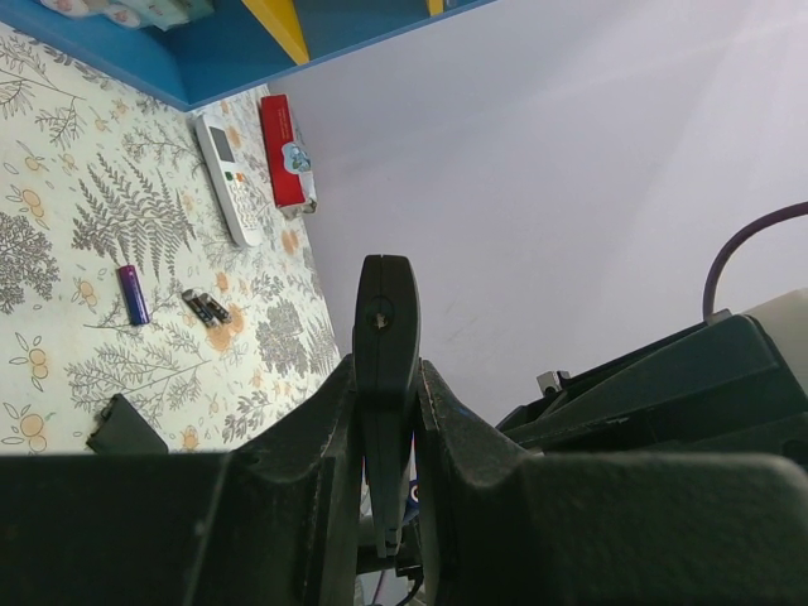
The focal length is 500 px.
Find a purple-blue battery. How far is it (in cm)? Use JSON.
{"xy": [130, 284], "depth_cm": 34.4}
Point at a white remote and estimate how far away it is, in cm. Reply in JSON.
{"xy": [240, 208], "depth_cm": 53.0}
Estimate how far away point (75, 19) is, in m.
0.35
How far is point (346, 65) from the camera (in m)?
0.87
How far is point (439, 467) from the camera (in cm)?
6.7
